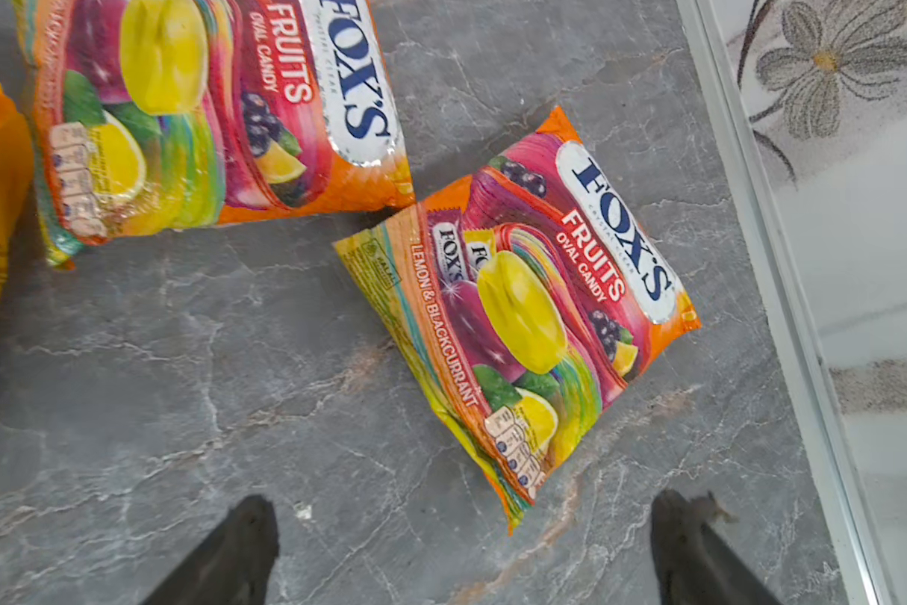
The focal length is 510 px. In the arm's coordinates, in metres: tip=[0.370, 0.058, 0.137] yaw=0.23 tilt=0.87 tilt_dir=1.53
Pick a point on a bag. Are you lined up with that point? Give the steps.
Bag: at (516, 281)
Where the gripper would land if it went straight down: (360, 480)
Gap right in the image ≈ 0.062 m
Gap up in the image ≈ 0.077 m
Image right, in the arm's axes = (cos(yaw), sin(yaw)) = (cos(0.23), sin(0.23)) = (0.974, 0.228)
Image up, in the arm's axes = (-sin(yaw), cos(yaw)) = (-0.228, 0.974)
Move = gap right × image right + gap up × image up = 0.062 × (0.974, 0.228) + 0.077 × (-0.228, 0.974) = (0.043, 0.089) m
New position = tip + move = (0.370, 0.058) + (0.043, 0.089) = (0.413, 0.147) m
Length of the move = √(0.043² + 0.089²) = 0.099 m
Lined up (within 0.02 m)? 0.099 ≥ 0.02, so no
